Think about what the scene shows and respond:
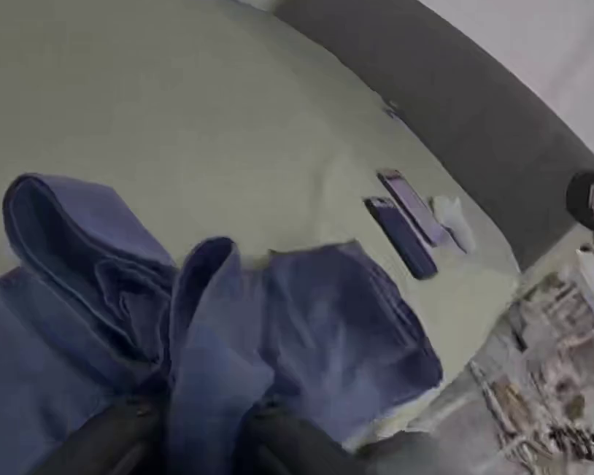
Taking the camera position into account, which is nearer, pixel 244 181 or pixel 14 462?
pixel 14 462

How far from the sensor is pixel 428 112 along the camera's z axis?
96.1 centimetres

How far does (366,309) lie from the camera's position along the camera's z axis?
352 millimetres

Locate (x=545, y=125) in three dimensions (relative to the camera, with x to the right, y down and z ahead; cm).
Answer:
(56.0, -23.0, 80.4)

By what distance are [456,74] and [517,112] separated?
6.92 inches

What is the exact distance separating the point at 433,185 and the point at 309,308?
60.7 centimetres

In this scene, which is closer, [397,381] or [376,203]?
[397,381]

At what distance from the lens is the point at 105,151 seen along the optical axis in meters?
0.354

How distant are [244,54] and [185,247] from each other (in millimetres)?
577

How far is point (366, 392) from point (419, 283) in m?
0.277

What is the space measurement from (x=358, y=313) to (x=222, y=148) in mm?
262

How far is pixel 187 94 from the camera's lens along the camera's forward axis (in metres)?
0.528

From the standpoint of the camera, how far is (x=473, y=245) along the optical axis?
765 millimetres

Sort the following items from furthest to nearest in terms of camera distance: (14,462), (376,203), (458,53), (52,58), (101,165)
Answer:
(458,53)
(376,203)
(52,58)
(101,165)
(14,462)

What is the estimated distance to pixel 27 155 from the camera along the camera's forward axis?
0.289 meters

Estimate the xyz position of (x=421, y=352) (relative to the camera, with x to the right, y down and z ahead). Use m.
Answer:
(0.120, 0.107, 0.376)

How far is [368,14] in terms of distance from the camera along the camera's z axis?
105.1 cm

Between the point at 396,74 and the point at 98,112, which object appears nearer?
the point at 98,112

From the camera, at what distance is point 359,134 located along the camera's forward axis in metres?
0.802

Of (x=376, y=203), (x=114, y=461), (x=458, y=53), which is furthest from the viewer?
(x=458, y=53)

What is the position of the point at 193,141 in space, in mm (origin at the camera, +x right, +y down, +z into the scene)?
(-118, -112, 460)

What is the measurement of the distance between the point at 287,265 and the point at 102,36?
1.449 ft

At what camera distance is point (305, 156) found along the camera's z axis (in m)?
0.607
